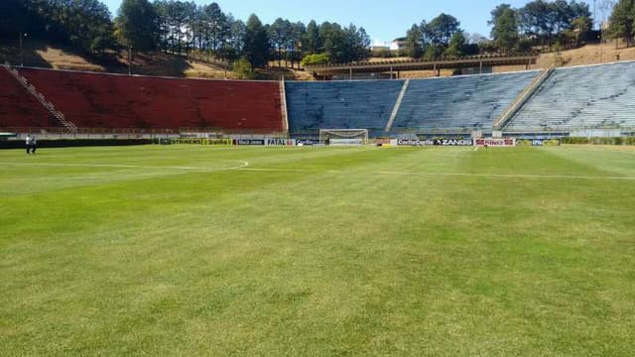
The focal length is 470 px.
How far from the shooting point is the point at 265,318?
15.1 ft

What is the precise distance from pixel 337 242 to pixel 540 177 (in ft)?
47.8

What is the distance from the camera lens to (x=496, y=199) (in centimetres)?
1273

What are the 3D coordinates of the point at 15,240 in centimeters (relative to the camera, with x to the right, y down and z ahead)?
(-496, 102, 775)

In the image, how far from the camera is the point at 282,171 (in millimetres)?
22031

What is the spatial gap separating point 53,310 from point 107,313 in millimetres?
577

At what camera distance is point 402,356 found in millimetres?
3871

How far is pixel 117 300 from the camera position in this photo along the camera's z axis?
5.09 meters

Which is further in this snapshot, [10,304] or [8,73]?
[8,73]

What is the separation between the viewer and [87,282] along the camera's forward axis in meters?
5.69

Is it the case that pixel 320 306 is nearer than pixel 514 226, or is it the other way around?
pixel 320 306

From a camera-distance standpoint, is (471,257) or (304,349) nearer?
(304,349)

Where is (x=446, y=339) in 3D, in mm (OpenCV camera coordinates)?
(1143, 1423, 4172)

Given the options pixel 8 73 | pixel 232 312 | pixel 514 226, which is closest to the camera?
pixel 232 312

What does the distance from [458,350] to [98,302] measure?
3.67 metres

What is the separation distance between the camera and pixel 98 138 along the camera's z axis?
65625mm

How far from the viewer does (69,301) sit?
5020 mm

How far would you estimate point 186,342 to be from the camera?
13.5 ft

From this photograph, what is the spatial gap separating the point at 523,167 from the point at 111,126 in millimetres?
71605

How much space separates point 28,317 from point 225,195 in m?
8.80

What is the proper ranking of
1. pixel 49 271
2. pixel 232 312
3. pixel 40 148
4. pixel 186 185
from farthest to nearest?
pixel 40 148 > pixel 186 185 > pixel 49 271 > pixel 232 312

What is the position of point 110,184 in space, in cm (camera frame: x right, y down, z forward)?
(-695, 22, 1588)

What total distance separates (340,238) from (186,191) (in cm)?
747
